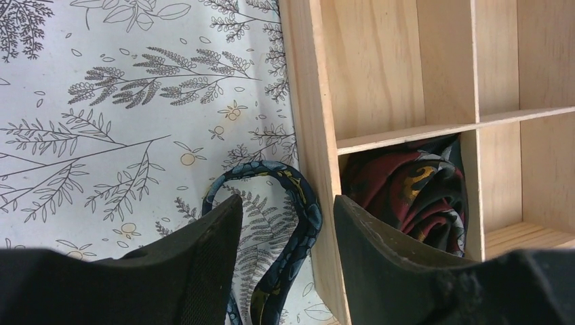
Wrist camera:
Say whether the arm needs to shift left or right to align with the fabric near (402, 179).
right
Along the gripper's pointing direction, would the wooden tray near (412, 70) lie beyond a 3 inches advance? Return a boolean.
true
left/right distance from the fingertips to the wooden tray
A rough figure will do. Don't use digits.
four inches right
